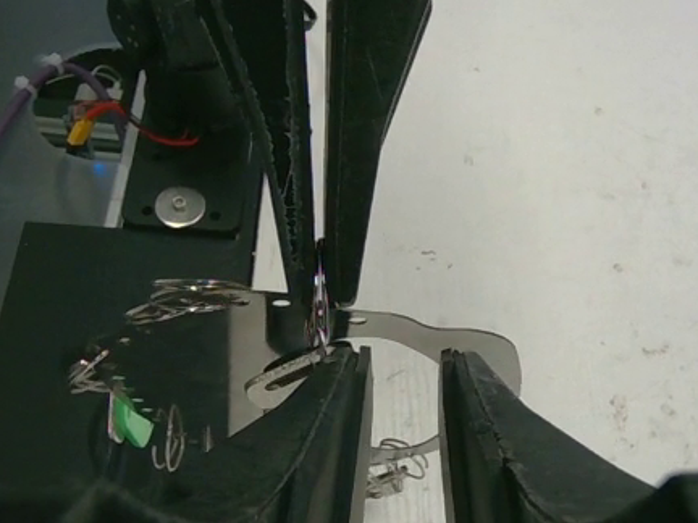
**Question:** closer to camera: the point at (68,118) or the point at (71,394)?
**Answer:** The point at (71,394).

**Question:** Who's farther from the camera here, the point at (364,305) or the point at (206,494)?
**Answer:** The point at (364,305).

**Question:** Length of the straight line joining the point at (364,305) and the point at (246,16)? (in millimetres) Roughly is fine. Write numbers in words.
**Answer:** Three hundred twenty-two millimetres.

